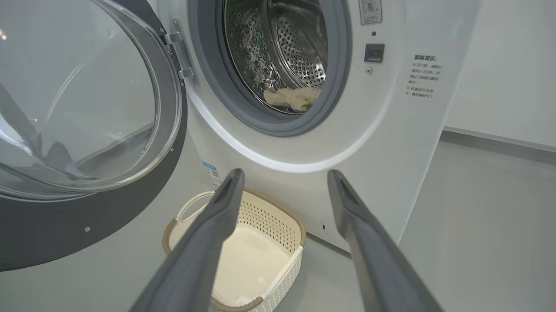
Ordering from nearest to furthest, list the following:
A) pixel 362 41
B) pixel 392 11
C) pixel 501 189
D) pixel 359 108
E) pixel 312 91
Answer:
pixel 392 11, pixel 362 41, pixel 359 108, pixel 312 91, pixel 501 189

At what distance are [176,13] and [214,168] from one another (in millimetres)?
374

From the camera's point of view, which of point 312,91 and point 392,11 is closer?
point 392,11

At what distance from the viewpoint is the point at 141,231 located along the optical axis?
618 mm

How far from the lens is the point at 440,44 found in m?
0.197

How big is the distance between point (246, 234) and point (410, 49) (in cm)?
52.5

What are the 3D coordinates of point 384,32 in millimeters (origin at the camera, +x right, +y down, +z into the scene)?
(116, -134, 228)

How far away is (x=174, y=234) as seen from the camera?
1.460 ft

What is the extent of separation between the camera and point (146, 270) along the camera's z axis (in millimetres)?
518

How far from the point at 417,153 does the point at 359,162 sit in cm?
7.9

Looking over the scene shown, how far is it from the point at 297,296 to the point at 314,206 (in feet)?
0.622

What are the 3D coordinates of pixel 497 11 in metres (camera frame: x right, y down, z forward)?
(0.588, -0.389, 0.533)

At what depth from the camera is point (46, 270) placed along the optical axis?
542 mm

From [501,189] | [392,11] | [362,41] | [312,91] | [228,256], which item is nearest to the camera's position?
[392,11]

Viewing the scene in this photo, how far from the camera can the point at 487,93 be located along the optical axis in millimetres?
648

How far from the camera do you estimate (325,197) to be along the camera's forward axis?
1.364ft

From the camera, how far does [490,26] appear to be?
0.560 m

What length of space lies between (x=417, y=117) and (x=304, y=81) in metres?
0.404

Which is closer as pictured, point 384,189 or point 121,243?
point 384,189

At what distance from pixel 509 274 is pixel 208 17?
2.622ft

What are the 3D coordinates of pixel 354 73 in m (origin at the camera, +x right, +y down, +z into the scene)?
(0.098, -0.105, 0.274)

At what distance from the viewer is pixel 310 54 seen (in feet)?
2.008

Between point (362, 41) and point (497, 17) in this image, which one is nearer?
point (362, 41)
